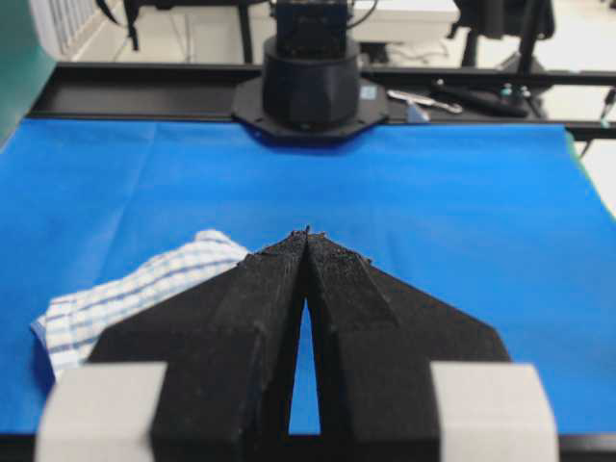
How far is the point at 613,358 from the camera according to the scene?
0.470m

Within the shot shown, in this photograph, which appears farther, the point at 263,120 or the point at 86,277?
the point at 263,120

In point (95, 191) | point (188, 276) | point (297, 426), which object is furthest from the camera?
point (95, 191)

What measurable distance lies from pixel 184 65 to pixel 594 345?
0.731 m

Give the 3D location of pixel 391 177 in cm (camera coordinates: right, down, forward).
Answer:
(10.8, -5.7, 70.3)

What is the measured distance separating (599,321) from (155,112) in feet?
2.033

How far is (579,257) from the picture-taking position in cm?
57.9

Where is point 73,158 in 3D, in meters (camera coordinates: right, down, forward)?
(-0.269, -0.083, 0.736)

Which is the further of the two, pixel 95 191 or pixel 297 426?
pixel 95 191

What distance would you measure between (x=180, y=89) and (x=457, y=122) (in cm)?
41.1

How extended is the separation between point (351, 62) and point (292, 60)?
0.076 m

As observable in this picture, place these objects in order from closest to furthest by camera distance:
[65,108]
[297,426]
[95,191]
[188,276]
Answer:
[297,426] < [188,276] < [95,191] < [65,108]

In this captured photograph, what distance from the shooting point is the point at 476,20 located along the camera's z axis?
2.322 m

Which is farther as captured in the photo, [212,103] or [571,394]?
[212,103]

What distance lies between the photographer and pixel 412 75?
0.952m

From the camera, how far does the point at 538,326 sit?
0.499 m

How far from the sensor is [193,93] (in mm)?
916

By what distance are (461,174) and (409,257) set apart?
7.04 inches

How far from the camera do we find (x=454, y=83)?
3.133ft

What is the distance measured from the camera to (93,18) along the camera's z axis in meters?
3.657

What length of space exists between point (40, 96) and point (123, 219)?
15.39 inches

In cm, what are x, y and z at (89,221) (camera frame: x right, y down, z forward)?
(-21.1, -0.5, 62.4)

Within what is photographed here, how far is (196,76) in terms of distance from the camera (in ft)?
3.174
